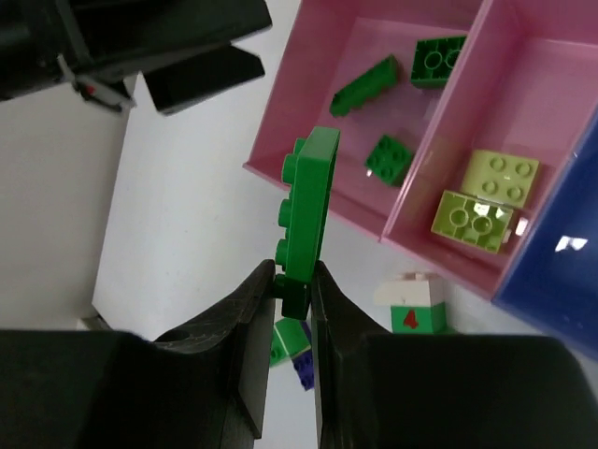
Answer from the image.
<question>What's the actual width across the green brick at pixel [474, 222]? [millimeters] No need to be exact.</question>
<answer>I'd say 31mm.</answer>
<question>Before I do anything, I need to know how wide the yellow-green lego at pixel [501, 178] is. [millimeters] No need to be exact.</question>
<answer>My estimate is 42mm.</answer>
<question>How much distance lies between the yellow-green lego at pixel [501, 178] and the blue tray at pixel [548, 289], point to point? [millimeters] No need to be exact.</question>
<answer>About 80mm, straight-line.</answer>
